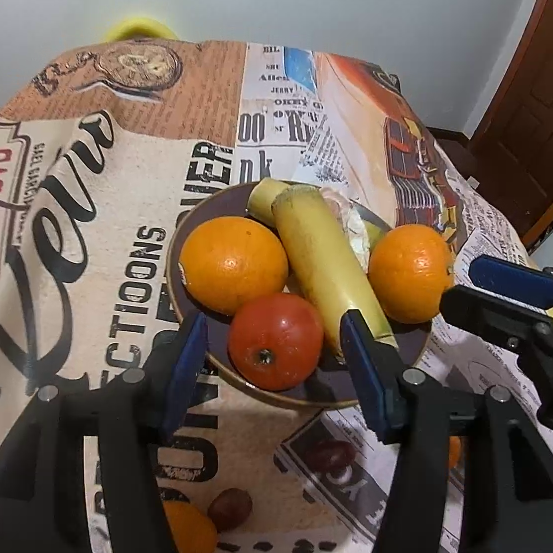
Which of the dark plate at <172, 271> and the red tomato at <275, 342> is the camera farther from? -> dark plate
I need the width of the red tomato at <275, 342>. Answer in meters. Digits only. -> 0.047
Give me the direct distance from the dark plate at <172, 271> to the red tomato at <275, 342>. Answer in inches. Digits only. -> 3.4
